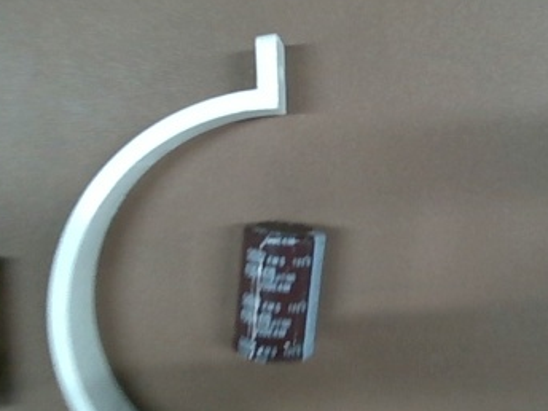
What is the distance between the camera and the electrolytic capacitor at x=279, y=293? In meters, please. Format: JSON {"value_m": 0.214}
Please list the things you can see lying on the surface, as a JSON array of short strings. ["curved white piece with a bent end", "dark cylindrical capacitor with printed text"]
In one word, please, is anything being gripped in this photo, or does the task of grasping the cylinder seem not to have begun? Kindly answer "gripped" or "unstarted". Unstarted
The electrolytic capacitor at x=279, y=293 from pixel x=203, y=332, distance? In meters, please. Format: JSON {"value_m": 0.050}
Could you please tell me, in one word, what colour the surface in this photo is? Brown
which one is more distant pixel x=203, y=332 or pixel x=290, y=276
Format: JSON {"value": "pixel x=203, y=332"}
